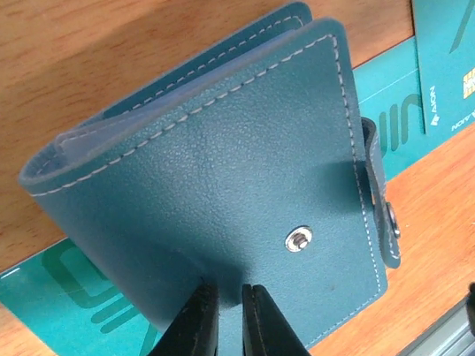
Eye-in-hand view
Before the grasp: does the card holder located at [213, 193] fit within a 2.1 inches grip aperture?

nope

